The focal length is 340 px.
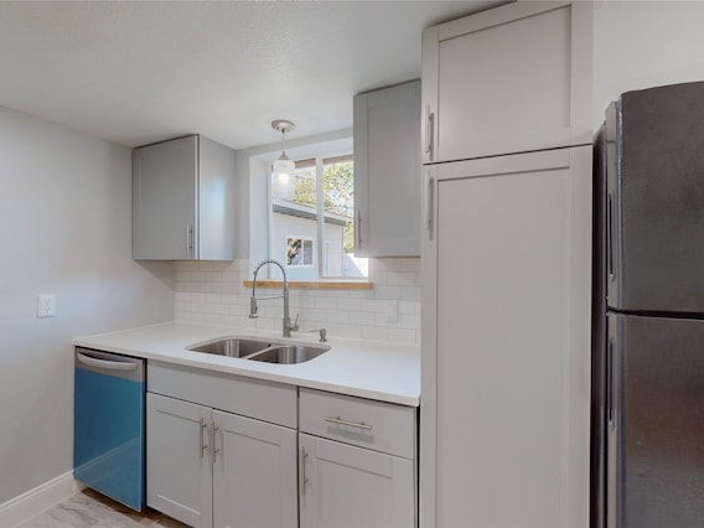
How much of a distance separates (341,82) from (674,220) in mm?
1328

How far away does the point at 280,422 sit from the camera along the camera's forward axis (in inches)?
56.6

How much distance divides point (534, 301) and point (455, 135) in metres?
0.59

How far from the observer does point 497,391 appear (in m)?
1.08

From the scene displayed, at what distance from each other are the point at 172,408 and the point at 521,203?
1.82 m

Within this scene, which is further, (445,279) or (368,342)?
(368,342)

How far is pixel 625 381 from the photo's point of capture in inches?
31.2

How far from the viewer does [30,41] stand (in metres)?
1.26

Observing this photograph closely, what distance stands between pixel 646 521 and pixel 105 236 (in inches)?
111

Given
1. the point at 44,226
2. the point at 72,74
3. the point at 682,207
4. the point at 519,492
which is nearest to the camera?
the point at 682,207

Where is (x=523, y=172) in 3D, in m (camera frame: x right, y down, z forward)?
(0.53, -0.28, 1.06)

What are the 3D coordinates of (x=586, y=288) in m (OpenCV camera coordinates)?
(0.67, 0.07, 0.98)

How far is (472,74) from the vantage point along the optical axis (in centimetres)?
111

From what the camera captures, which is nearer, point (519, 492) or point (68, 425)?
point (519, 492)

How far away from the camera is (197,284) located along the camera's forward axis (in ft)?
8.62

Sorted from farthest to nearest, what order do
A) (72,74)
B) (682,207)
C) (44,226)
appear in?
(44,226), (72,74), (682,207)

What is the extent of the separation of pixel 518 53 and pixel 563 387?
101 cm

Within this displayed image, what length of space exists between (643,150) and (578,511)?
99 centimetres

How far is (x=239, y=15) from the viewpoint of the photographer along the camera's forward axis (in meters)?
1.14

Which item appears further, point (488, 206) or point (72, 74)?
point (72, 74)

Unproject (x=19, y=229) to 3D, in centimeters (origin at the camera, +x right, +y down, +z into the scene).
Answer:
(-178, -18, 182)

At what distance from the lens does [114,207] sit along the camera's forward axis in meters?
2.30

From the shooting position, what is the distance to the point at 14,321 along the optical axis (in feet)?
5.93
